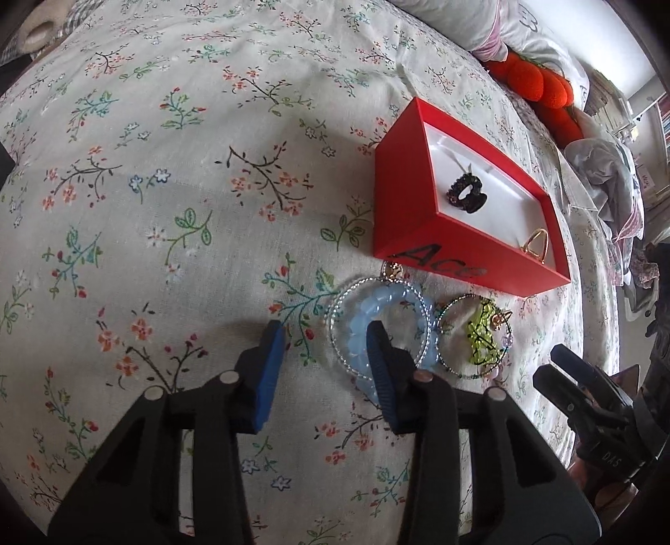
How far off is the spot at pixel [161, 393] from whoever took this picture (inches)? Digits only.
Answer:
2.5
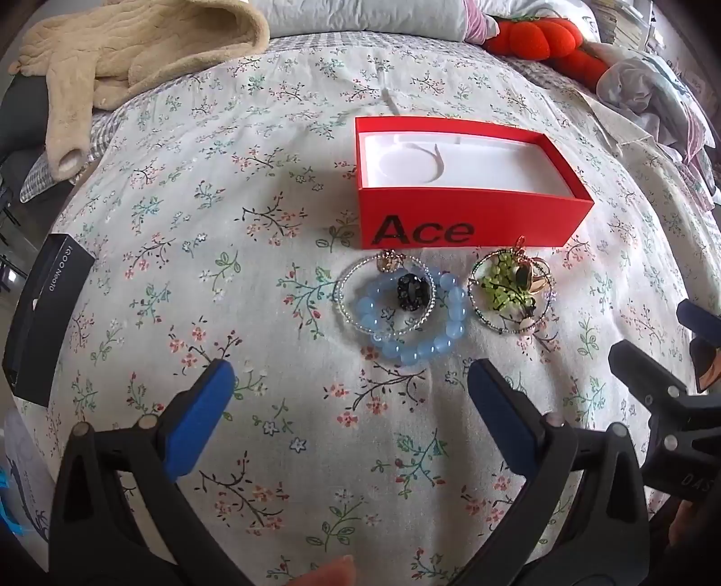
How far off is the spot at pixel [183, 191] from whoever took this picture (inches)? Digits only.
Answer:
9.4
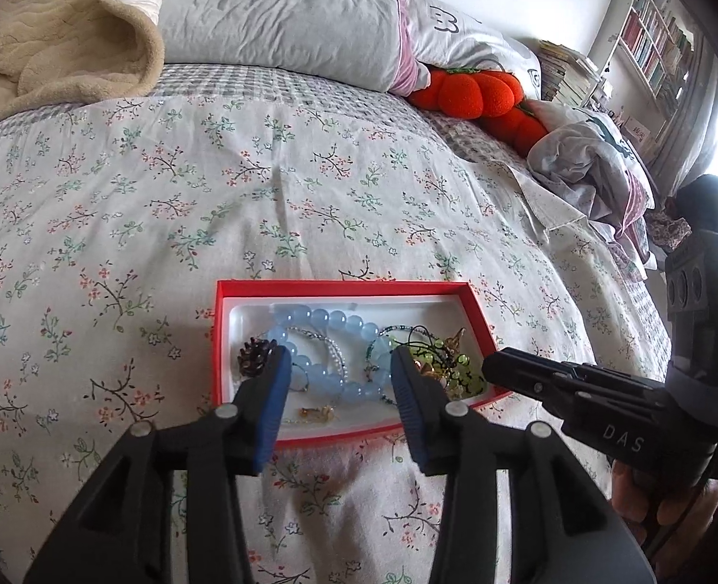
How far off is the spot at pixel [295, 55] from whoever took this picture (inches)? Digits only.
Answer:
18.2
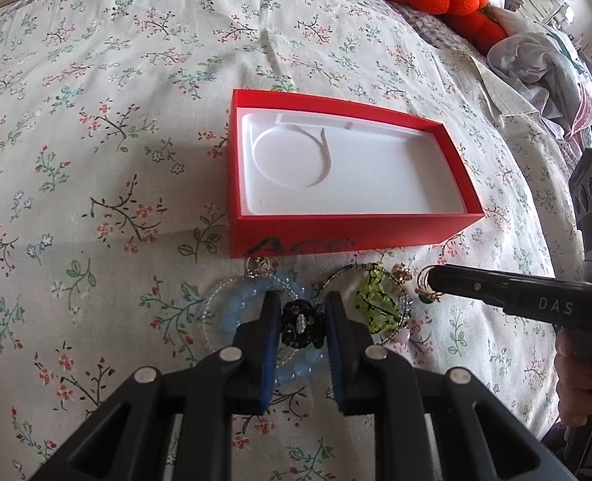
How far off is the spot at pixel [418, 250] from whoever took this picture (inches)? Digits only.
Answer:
8.6
